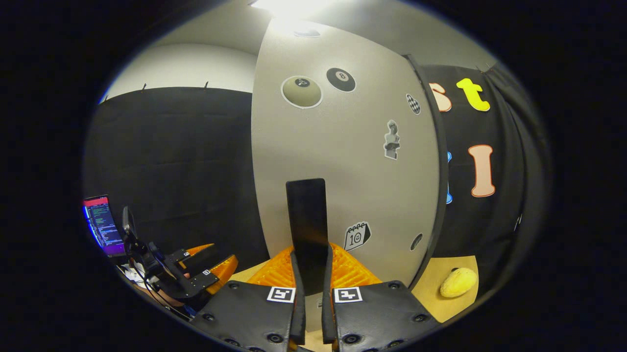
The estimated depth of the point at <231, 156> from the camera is 51 centimetres.
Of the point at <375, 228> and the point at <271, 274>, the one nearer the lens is the point at <271, 274>.
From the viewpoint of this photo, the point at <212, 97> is 46 centimetres away.
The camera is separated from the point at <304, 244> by 12 centimetres.
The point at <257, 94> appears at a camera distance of 12 centimetres.
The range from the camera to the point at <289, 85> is 14 centimetres.
